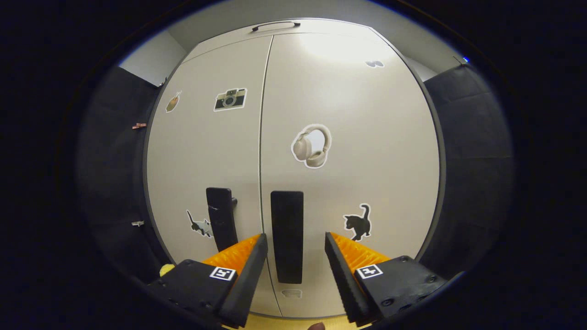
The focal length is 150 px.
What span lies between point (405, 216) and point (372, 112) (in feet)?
0.56

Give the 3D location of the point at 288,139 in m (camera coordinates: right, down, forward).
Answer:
(-0.007, -0.038, 0.166)

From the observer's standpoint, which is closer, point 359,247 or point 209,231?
point 359,247

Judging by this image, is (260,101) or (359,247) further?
(260,101)

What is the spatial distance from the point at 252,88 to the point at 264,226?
0.689ft

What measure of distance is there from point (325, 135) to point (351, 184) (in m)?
0.07

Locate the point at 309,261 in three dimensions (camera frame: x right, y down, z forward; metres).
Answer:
(0.020, 0.139, 0.156)

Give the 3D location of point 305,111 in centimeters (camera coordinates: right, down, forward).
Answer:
(1.3, -8.0, 16.7)

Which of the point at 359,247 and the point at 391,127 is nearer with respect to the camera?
the point at 359,247

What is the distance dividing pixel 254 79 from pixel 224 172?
158 mm

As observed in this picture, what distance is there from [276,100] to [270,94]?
0.051ft

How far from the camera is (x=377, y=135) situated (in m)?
0.16

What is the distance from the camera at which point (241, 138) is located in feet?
0.56

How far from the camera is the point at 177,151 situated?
0.18 meters

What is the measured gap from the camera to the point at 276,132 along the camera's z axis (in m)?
0.17

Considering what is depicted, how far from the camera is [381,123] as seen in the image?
0.16 m

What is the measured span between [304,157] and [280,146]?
1.23 inches

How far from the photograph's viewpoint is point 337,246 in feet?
0.33

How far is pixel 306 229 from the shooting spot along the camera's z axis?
0.16 metres

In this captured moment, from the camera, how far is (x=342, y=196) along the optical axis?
16.0cm

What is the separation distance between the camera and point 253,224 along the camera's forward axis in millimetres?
163
